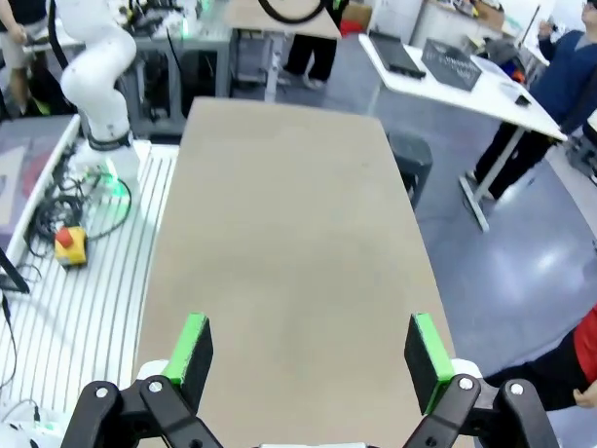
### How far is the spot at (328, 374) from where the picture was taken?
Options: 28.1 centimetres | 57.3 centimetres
57.3 centimetres

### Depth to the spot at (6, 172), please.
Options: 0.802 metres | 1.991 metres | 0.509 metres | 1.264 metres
0.802 metres

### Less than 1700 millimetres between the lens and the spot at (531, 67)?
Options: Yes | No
No

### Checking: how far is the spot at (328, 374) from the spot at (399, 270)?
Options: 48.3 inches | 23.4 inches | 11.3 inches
11.3 inches

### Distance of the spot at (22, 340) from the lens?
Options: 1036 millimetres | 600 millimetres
600 millimetres

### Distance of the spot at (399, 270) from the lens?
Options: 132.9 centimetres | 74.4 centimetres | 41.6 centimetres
74.4 centimetres

